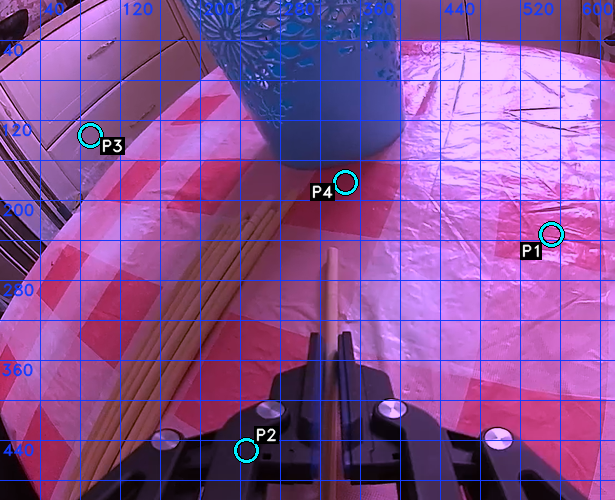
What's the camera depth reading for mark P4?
roughly 19.1cm
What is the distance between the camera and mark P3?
roughly 94.5cm
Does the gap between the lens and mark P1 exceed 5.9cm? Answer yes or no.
yes
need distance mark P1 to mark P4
roughly 11.5cm
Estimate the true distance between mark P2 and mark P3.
roughly 123.8cm
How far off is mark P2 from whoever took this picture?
roughly 6.4cm
